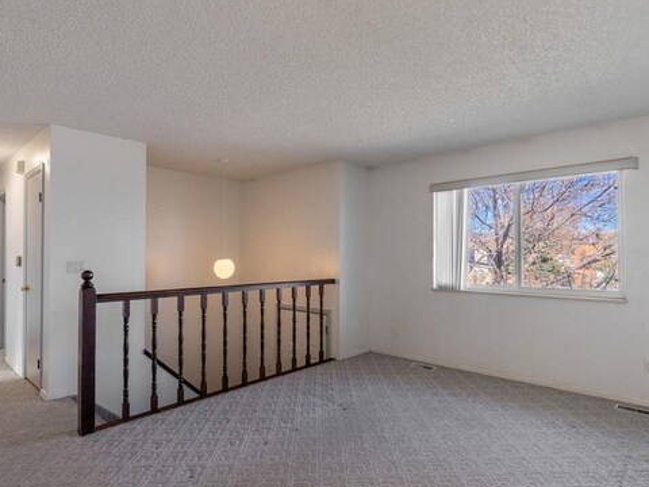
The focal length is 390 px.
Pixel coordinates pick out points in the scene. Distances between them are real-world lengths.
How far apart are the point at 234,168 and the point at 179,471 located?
398cm

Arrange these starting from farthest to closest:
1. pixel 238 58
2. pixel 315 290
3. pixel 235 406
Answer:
pixel 315 290, pixel 235 406, pixel 238 58

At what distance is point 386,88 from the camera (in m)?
2.88

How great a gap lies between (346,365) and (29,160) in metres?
4.13

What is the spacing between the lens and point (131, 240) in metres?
4.10

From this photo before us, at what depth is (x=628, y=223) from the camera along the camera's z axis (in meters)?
3.49

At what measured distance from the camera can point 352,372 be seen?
14.2 ft

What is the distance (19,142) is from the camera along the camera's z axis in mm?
4173

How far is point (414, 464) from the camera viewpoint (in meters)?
2.39

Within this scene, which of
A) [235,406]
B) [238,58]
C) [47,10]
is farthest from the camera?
[235,406]

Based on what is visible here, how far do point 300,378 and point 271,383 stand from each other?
35 cm

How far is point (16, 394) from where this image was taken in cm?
368

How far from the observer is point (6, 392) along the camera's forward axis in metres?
3.71

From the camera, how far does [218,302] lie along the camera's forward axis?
6.18 metres

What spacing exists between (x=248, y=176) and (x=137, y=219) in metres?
2.17

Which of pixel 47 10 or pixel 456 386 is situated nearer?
pixel 47 10

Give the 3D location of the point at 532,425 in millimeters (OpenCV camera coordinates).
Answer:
(1585, 1390, 2958)

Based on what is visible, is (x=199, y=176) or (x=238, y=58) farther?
(x=199, y=176)

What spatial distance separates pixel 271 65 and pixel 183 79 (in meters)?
0.65

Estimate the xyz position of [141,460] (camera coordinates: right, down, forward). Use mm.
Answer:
(-1143, 1358, 2426)

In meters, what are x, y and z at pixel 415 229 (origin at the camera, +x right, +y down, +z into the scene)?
(1.15, -0.17, 4.93)

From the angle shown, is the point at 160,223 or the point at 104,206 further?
the point at 160,223

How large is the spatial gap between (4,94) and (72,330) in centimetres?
206
